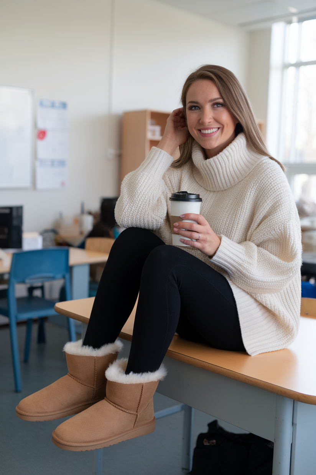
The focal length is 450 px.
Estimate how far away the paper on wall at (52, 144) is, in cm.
430.1
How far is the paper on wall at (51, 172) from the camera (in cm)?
432.4
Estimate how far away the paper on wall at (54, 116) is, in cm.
424.6
